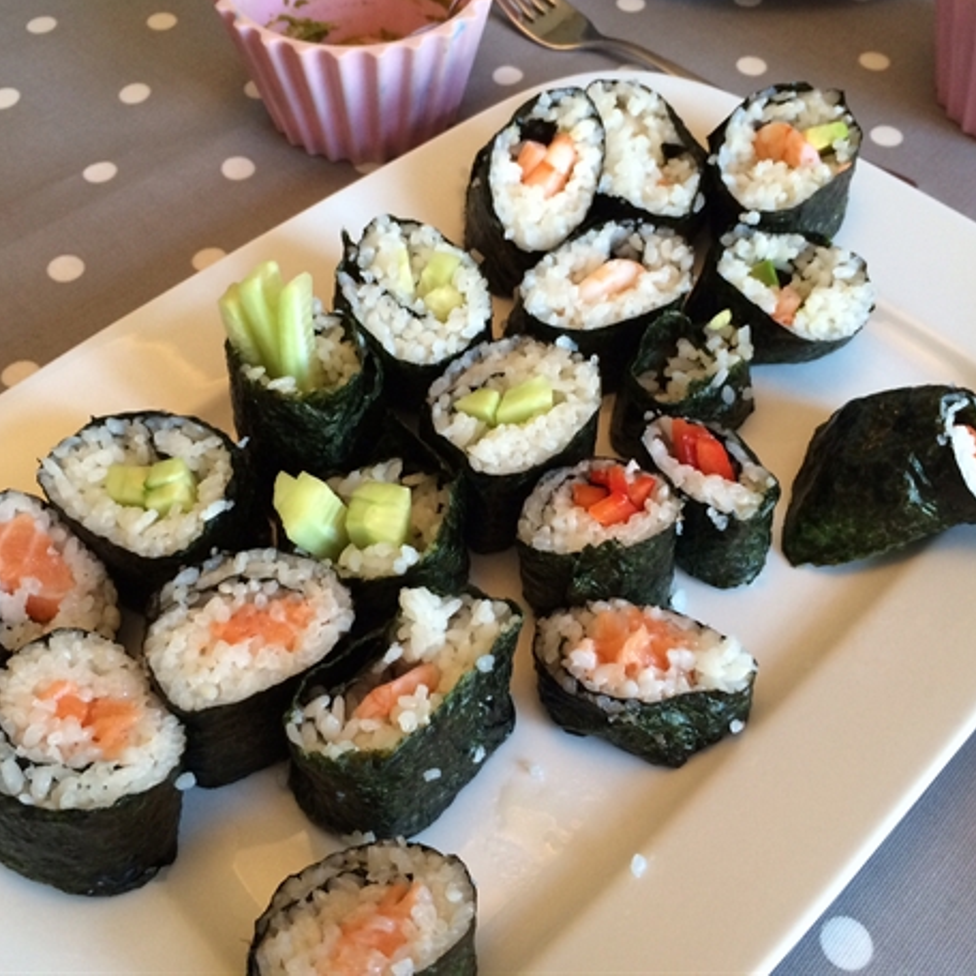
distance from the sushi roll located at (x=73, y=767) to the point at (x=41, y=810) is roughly 10 millimetres
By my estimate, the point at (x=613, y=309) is 357 millimetres from the camera.
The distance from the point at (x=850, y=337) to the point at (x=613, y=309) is 55 millimetres.
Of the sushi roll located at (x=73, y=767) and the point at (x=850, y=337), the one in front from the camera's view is the sushi roll located at (x=73, y=767).
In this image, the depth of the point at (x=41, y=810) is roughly 275 millimetres.
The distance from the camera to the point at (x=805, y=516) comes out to 334 millimetres.
